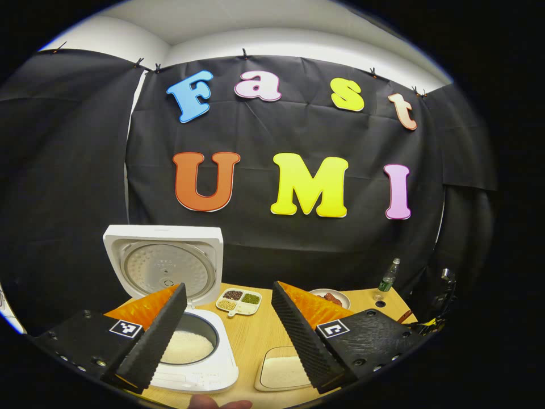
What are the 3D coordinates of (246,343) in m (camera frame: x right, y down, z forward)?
(-0.043, 0.430, 0.350)

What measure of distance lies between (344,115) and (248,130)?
45.3 centimetres

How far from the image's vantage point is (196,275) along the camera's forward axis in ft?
1.012

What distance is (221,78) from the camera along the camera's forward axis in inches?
26.31

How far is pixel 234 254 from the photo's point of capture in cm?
73.5

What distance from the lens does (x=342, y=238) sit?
2.459 ft

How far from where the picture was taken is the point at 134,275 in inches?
10.08

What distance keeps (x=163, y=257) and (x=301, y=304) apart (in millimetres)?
270

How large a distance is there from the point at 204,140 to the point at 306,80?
23.61 inches

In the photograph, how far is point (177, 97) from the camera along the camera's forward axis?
2.153ft

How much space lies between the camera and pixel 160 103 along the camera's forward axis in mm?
651

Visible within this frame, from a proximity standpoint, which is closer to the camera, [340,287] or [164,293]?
[164,293]

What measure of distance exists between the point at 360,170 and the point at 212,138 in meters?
0.669

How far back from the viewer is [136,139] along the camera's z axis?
0.640m

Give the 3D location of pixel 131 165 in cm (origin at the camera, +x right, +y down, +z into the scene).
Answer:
(-65.6, -22.4, 65.1)

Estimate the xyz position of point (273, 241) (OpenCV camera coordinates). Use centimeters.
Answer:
(0.9, 17.6, 74.5)

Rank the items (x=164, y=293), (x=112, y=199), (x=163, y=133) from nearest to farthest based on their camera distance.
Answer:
(x=164, y=293), (x=112, y=199), (x=163, y=133)

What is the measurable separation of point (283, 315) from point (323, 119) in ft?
2.667

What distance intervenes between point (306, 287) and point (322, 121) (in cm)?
84.3

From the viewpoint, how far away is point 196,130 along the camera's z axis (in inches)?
27.53

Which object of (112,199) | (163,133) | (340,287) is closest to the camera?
(112,199)

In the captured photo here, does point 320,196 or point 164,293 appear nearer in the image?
point 164,293
